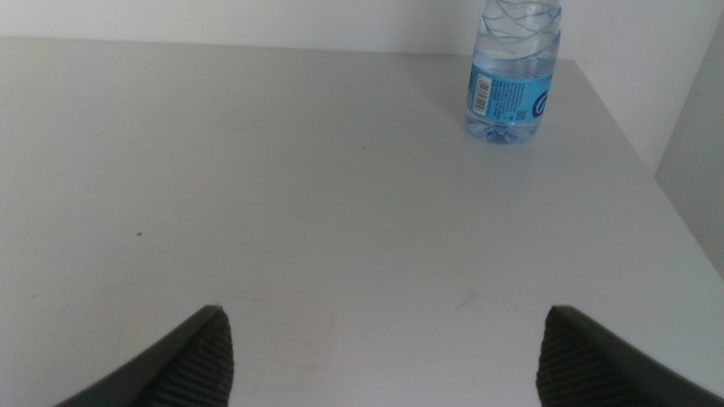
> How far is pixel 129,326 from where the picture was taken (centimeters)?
28.5 cm
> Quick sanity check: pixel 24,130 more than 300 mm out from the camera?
Yes
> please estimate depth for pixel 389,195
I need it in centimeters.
38.8 cm
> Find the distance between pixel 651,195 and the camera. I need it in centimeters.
39.3 cm
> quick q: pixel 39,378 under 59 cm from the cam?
Yes
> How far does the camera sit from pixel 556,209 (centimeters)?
37.7 cm
